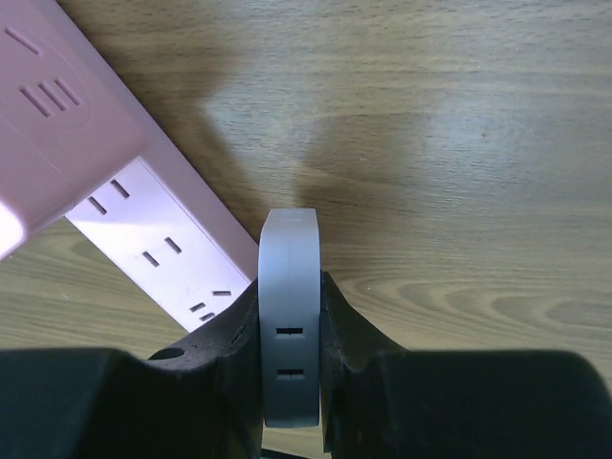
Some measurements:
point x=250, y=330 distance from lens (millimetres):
94
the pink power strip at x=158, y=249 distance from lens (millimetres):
146
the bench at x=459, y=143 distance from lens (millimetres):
129
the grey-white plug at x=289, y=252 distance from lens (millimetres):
103
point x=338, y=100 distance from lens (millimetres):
129
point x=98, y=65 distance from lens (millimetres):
130
